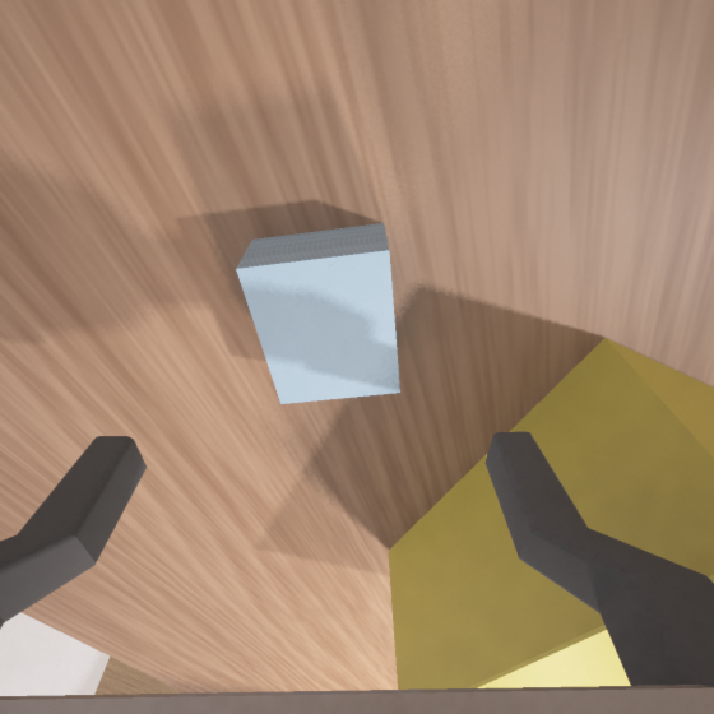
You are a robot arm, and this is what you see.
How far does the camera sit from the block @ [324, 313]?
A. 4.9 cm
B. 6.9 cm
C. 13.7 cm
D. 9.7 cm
D
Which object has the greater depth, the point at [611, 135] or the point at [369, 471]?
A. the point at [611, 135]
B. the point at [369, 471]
B
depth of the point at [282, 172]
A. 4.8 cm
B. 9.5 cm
B
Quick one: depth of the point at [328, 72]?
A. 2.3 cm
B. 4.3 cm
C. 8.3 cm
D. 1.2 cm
C
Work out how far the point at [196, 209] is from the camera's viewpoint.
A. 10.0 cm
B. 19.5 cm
A
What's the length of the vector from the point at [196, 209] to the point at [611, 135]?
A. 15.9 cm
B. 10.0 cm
B
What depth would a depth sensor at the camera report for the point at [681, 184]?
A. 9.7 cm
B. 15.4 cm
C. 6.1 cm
A
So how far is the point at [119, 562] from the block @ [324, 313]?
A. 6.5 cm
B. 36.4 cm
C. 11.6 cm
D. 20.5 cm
D
